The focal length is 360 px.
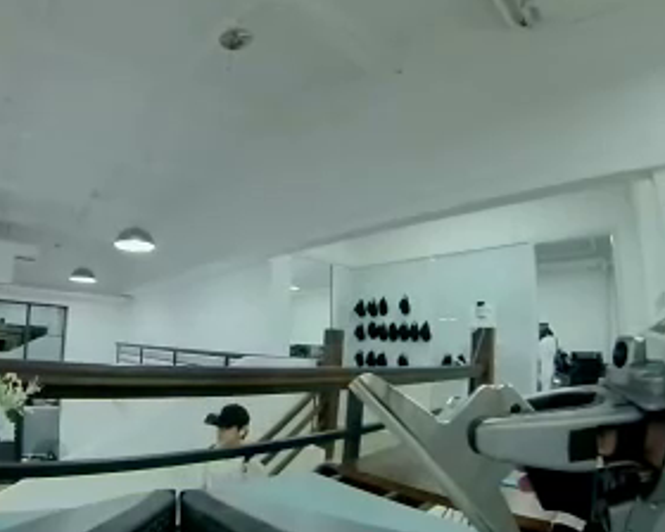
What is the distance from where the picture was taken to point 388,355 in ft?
16.64

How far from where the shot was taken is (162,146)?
3673 mm

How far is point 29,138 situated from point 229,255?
8.833ft

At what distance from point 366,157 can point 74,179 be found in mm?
3453

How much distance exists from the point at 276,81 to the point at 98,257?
4242 millimetres

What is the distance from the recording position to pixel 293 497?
709mm

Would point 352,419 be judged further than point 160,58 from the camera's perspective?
No

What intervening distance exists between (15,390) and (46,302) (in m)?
6.21

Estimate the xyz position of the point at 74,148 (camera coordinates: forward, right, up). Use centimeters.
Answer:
(322.5, -268.8, 144.2)

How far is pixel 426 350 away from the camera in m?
4.79

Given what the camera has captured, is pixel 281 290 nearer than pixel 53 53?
No

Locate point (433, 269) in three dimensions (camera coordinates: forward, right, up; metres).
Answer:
(4.977, 1.297, -0.034)

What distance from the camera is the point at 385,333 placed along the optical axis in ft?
16.93

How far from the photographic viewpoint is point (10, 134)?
2644 mm

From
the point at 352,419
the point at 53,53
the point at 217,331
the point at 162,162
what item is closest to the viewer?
the point at 352,419

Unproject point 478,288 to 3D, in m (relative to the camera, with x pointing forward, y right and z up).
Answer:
(4.587, 1.751, -0.238)

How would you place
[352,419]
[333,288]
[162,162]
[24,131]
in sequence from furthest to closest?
[333,288]
[162,162]
[24,131]
[352,419]

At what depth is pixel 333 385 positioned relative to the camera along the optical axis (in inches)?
46.65

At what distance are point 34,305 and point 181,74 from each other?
4.62 m

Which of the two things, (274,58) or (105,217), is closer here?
(274,58)

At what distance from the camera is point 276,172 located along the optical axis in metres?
4.00

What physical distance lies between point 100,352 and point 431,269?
534.7cm

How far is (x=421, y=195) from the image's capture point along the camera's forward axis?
3102mm
